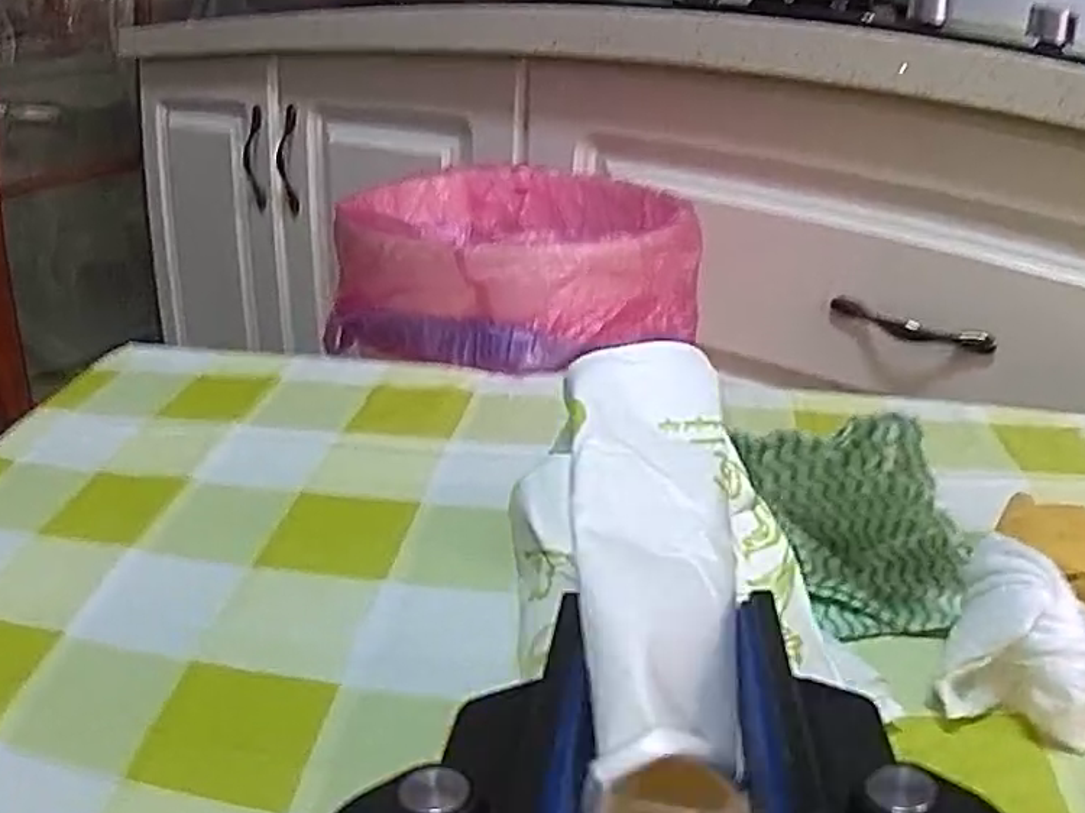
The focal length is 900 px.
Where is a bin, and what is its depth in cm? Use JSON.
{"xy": [514, 277], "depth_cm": 47.9}
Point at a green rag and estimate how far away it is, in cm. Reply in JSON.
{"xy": [861, 522], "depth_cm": 28.5}
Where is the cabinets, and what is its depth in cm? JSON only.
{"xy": [1035, 277], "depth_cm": 58.1}
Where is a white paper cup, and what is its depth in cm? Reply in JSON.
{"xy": [651, 566], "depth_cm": 11.7}
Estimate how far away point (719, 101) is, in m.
0.66
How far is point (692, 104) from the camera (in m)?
0.67
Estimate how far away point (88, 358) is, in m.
1.30
